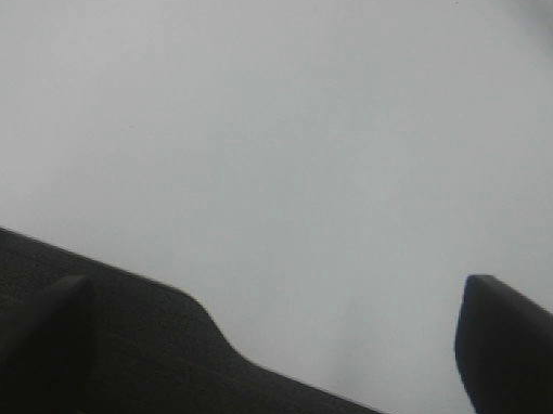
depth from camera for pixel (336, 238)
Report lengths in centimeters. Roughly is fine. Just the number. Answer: 34
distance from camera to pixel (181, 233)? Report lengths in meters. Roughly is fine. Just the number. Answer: 0.35
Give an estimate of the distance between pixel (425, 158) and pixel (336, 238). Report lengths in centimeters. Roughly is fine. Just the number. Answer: 8
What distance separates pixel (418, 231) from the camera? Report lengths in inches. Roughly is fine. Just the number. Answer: 13
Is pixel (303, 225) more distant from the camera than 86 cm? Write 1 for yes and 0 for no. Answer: 0
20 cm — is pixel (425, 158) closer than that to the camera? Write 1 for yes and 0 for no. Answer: 0
